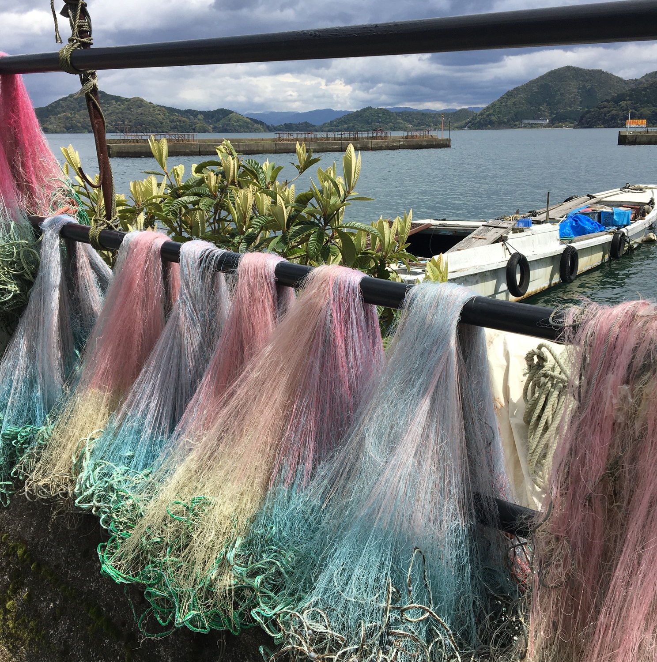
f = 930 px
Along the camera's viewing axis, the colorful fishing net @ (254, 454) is 7 feet out.
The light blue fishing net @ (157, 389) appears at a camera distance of 7 feet.
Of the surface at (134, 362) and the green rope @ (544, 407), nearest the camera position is the green rope @ (544, 407).
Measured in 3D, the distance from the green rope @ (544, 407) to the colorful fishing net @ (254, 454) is 2 feet.
